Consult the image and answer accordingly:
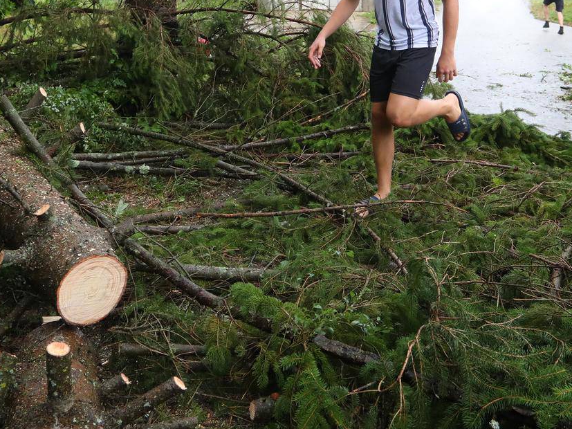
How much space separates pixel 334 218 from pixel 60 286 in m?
2.03

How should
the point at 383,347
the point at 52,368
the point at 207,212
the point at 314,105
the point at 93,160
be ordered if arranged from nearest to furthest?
the point at 52,368, the point at 383,347, the point at 207,212, the point at 93,160, the point at 314,105

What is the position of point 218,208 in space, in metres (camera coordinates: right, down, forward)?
(-0.46, -0.04, 4.53)

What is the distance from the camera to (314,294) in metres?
3.23

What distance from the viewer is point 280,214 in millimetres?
4212

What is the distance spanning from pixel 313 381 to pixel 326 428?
17 cm

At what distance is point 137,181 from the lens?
209 inches

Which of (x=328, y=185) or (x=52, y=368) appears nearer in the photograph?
(x=52, y=368)

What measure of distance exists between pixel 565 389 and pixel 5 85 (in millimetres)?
5311

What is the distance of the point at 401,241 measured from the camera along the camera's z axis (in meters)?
3.90

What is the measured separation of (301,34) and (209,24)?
902 millimetres

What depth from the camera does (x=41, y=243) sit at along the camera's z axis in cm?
299

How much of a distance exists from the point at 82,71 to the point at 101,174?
1487 millimetres

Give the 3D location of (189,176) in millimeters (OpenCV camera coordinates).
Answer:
(-785, -311, 5313)

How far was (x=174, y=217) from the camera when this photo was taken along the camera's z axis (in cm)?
429

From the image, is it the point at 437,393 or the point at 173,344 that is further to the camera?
the point at 173,344

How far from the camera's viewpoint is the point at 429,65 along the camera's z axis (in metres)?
4.47

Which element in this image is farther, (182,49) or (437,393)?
(182,49)

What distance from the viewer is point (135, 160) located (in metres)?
5.22

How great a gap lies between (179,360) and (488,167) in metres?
3.29

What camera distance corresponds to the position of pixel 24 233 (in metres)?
3.12

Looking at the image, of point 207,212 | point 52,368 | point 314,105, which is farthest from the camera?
point 314,105

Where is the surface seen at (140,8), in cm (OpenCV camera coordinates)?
(-149, -211, 652)
